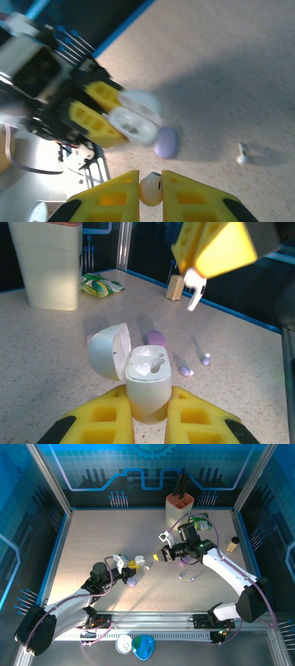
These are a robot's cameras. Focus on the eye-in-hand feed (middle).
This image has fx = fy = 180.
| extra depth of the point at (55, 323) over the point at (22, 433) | 192 mm. |
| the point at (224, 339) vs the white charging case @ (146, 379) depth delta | 419 mm. |
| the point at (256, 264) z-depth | 602 mm. |
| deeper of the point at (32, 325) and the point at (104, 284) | The point at (104, 284). |
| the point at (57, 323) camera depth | 415 mm. |
